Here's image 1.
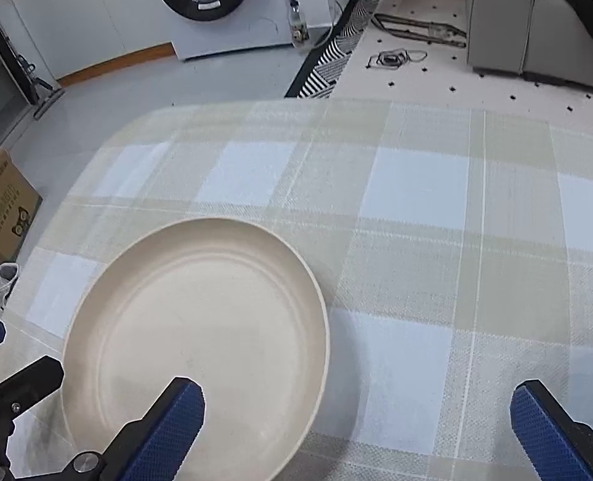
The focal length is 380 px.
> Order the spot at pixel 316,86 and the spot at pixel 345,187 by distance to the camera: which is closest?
the spot at pixel 345,187
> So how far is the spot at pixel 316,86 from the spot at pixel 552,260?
44.2 inches
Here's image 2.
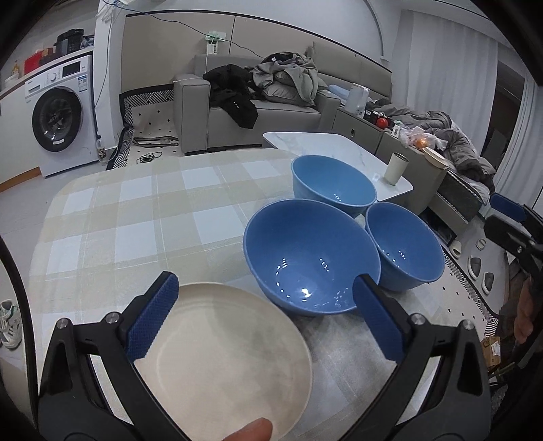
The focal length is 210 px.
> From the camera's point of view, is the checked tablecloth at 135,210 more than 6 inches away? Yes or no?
yes
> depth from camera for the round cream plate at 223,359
7.8 inches
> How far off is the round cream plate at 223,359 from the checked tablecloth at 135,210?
12.8 inches
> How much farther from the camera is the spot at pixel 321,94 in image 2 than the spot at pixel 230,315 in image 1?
62.1 inches
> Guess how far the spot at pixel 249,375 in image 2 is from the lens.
7.4 inches
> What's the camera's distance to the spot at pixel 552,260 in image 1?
8.0 inches
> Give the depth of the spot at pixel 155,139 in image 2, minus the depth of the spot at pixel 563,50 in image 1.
36.3 inches
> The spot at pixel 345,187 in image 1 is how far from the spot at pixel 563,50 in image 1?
43.5 inches
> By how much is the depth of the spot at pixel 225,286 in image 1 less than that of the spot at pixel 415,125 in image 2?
53.2 inches
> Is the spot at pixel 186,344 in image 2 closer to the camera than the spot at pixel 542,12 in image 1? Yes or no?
yes
